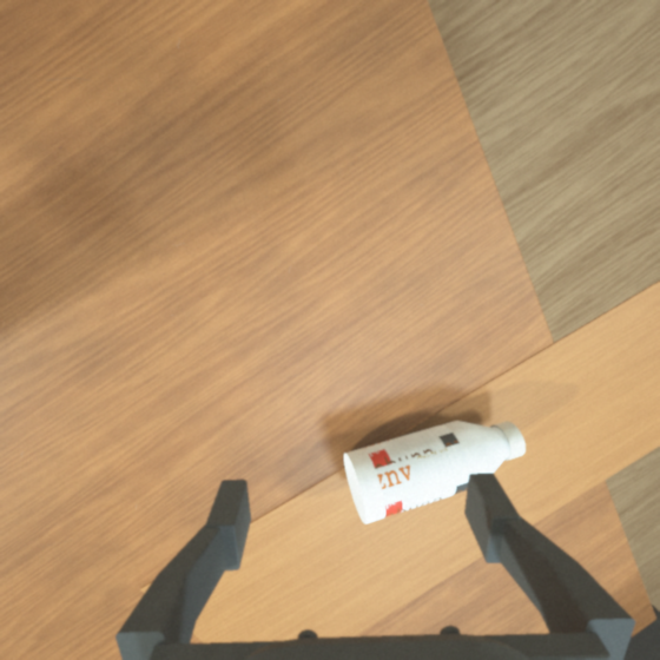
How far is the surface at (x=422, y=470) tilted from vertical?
52 deg.
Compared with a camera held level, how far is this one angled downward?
66 deg.
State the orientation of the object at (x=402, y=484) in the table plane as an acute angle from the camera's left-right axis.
8 deg.
